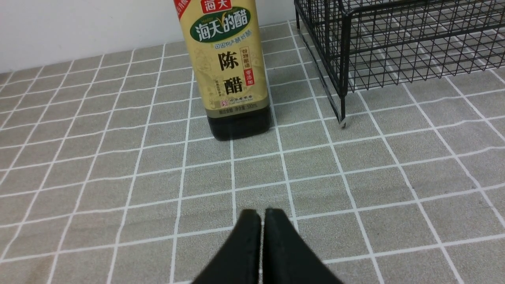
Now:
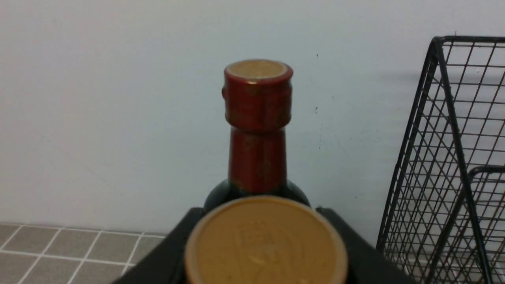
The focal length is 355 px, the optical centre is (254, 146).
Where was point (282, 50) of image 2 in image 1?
out of view
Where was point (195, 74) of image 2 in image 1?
out of view
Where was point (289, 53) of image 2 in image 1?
out of view
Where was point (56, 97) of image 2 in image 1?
out of view
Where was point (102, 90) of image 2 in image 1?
out of view
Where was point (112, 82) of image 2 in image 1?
out of view
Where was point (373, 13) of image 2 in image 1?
out of view
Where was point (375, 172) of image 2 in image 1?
out of view
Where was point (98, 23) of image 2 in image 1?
out of view
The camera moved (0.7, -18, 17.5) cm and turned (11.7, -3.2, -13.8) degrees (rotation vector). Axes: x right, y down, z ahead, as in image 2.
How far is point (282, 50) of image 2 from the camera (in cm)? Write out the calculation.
Match in image 1: out of view, so can't triangulate
Depth by eye ≈ 29.0 cm
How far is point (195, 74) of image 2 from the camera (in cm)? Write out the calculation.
Match in image 1: out of view, so can't triangulate
Depth by eye ≈ 30.7 cm
